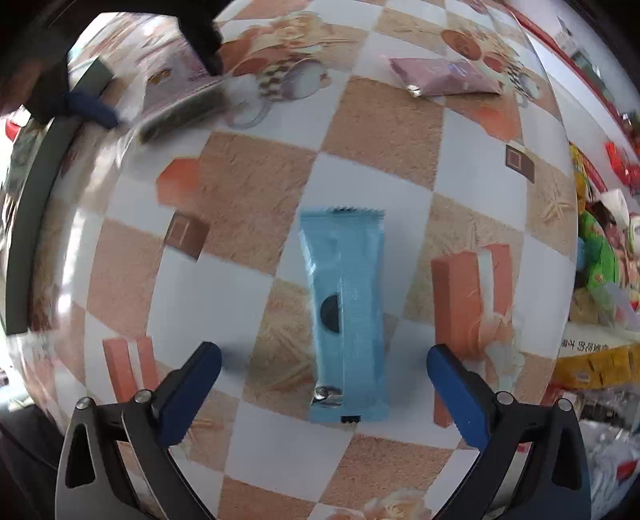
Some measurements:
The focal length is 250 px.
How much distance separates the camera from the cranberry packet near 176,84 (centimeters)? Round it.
I'd estimate 9 centimeters.
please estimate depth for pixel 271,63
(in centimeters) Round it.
Close to 11 centimeters.
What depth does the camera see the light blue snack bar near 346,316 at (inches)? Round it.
About 4 inches.
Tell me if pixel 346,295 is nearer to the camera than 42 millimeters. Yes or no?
No.
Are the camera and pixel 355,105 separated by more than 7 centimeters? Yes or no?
Yes.
